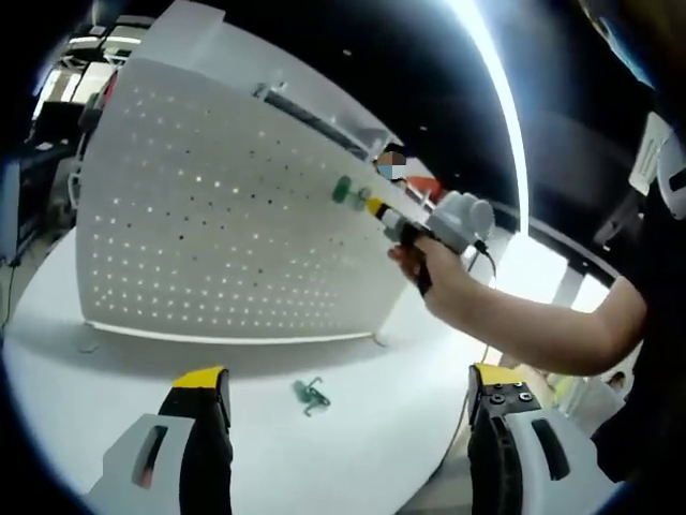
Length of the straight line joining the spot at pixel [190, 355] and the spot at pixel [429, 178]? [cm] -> 469.5 cm
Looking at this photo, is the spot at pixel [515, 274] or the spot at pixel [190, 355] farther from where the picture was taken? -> the spot at pixel [515, 274]
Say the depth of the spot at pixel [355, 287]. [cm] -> 48.5 cm
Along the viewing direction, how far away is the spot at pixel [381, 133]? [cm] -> 274.7 cm
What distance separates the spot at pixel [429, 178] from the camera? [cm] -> 415.4 cm
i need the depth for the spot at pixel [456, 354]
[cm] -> 76.3 cm
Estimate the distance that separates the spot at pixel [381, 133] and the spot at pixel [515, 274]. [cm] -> 409.2 cm
